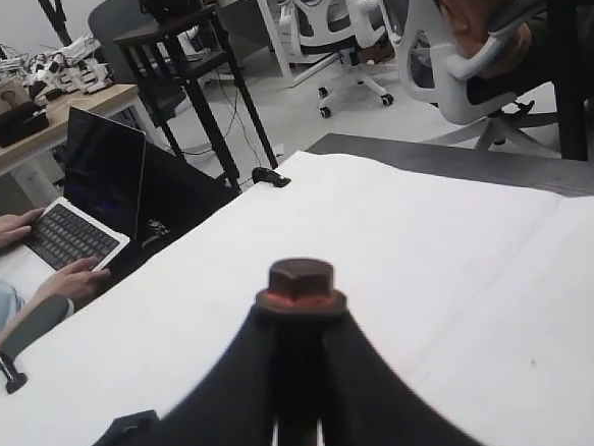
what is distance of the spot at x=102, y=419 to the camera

about 46.7 cm

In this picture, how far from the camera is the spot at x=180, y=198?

about 113.8 cm

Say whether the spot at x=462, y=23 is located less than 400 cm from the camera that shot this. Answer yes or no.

yes

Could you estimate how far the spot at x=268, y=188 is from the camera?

about 73.2 cm

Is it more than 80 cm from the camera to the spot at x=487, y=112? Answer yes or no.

yes

